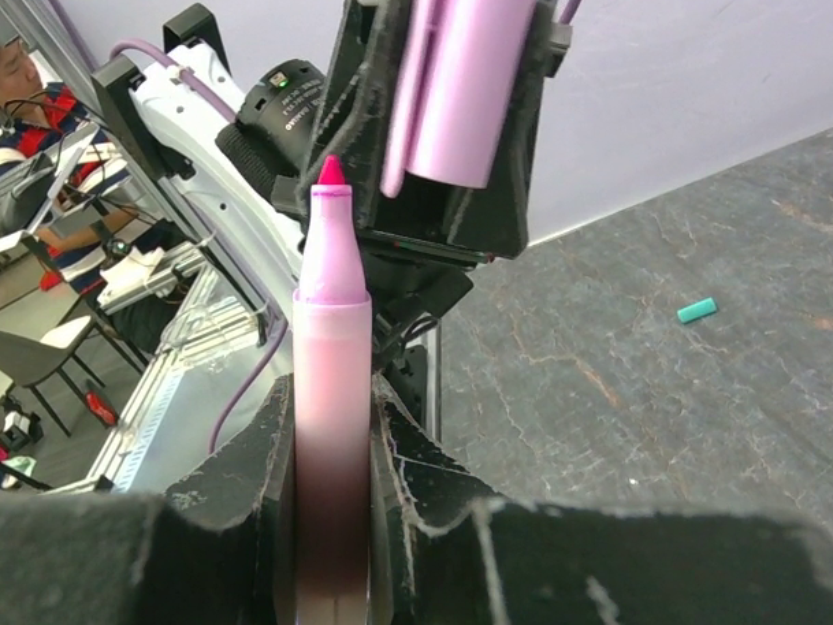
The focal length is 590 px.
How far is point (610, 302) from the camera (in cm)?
60.4
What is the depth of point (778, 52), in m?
0.65
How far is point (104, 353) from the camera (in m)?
3.64
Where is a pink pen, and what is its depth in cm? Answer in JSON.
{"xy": [330, 298], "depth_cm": 10.0}
